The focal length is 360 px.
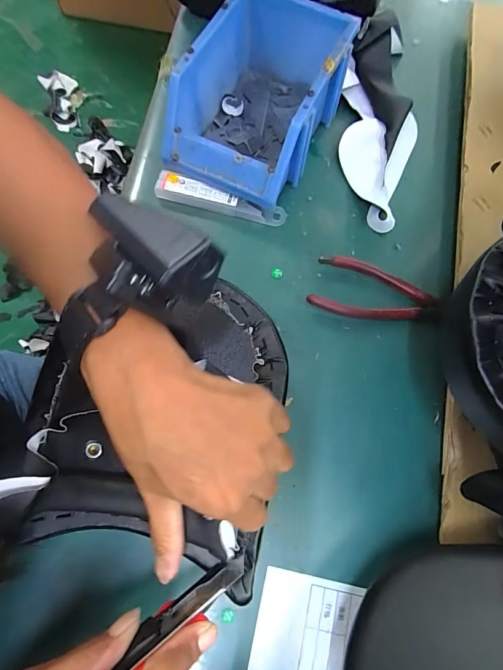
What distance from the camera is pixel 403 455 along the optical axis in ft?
0.923

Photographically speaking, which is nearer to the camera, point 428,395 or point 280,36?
point 428,395

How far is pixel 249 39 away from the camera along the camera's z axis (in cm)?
41.2

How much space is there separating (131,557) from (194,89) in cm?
41.5

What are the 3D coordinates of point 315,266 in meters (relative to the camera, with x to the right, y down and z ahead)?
(0.061, -0.060, 0.352)

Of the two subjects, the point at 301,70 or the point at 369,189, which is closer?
the point at 369,189

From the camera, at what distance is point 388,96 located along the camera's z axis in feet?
1.409

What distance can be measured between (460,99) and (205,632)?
21.79 inches

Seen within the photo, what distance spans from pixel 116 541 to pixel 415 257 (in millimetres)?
369

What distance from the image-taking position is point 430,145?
409mm

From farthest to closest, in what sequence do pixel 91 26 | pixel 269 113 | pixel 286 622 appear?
pixel 91 26, pixel 269 113, pixel 286 622

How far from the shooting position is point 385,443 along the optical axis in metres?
0.287

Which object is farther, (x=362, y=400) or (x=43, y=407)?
(x=362, y=400)

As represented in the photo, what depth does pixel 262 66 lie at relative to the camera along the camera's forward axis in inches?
16.90

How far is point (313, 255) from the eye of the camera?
357 mm

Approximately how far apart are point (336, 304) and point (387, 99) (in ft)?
0.861

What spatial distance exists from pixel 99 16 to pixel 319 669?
216.0 cm

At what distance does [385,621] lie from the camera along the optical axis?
20.3cm

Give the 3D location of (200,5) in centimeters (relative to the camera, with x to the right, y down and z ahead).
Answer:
(-5.8, -36.9, 46.3)

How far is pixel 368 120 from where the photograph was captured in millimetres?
415

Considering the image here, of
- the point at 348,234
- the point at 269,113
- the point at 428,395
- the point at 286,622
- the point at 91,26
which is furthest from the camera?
the point at 91,26

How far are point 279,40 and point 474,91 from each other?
0.217 meters

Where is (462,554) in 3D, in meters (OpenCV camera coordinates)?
(0.136, 0.143, 0.211)
